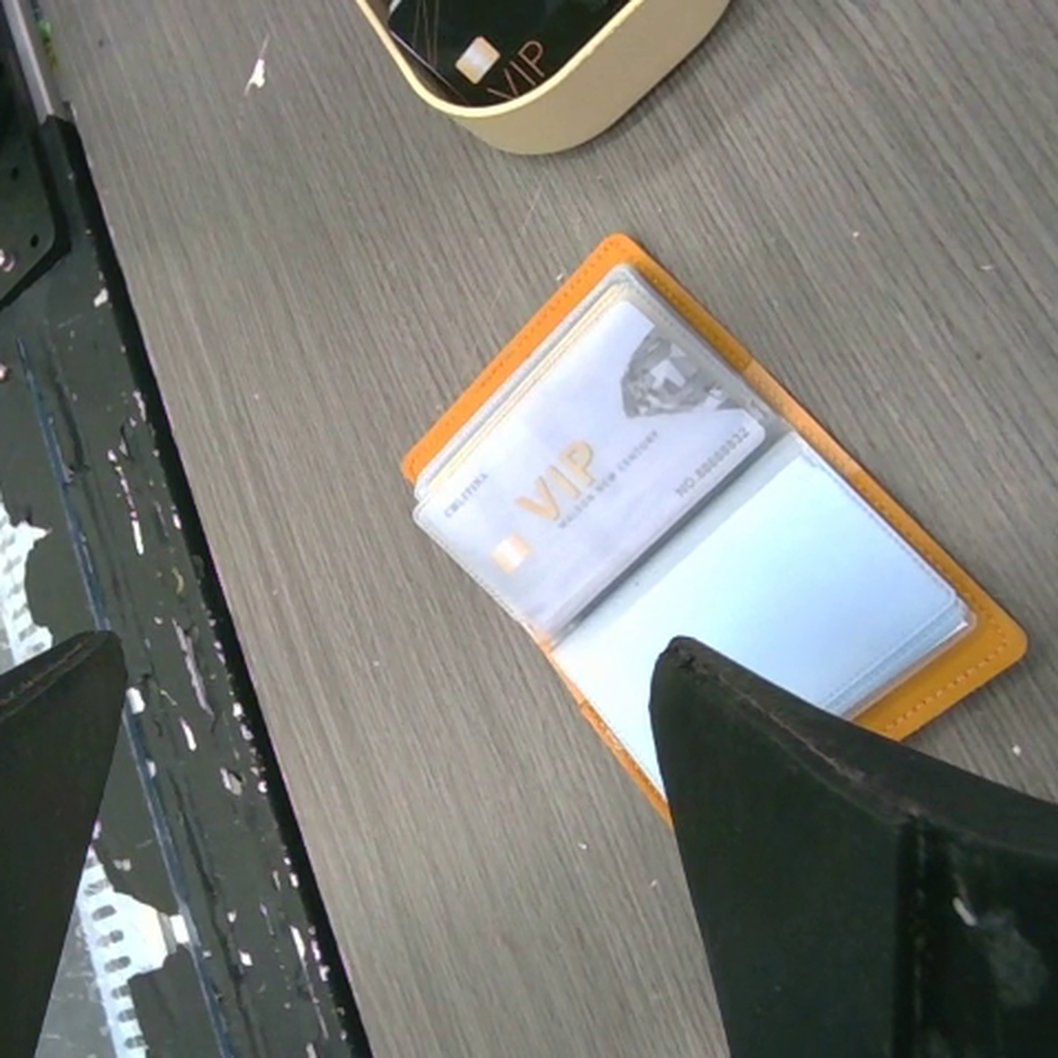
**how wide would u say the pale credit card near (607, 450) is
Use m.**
Probably around 0.056 meters.

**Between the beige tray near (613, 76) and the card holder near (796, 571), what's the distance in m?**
Close to 0.145 meters.

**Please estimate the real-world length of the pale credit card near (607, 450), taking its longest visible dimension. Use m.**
Looks like 0.091 meters.

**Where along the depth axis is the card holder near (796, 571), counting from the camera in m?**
0.247 meters.

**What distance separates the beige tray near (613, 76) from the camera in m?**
Close to 0.263 meters.

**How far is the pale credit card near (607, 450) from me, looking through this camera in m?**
Depth: 0.266 meters.

